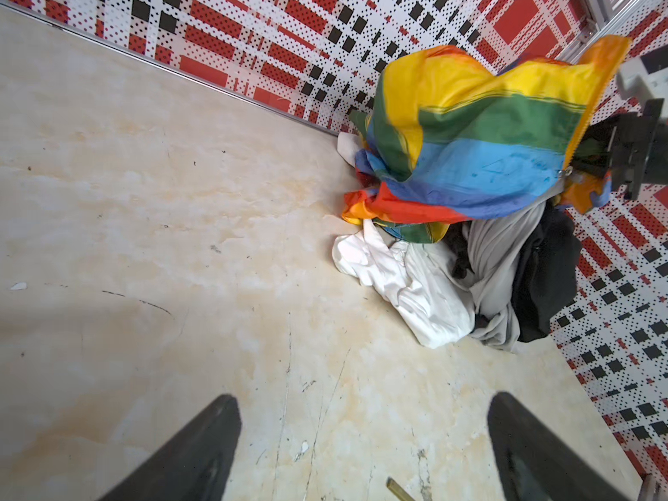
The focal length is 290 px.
Query: How far away does the spot at (x=290, y=302) sit from the point where this was shot (cm)?
Result: 30.9
Query: Which one's further back, the spot at (x=252, y=51) or the spot at (x=107, y=192)?
Result: spot at (x=252, y=51)
Query: How much further away from here is the spot at (x=532, y=52) than the spot at (x=359, y=347) (cm)?
Result: 27.3
Query: In this picture, how far from the camera is the spot at (x=467, y=486) (cm)?
Result: 29.2
Query: For this image, determine the depth of the spot at (x=114, y=139). Report lengths in cm.
Result: 31.5
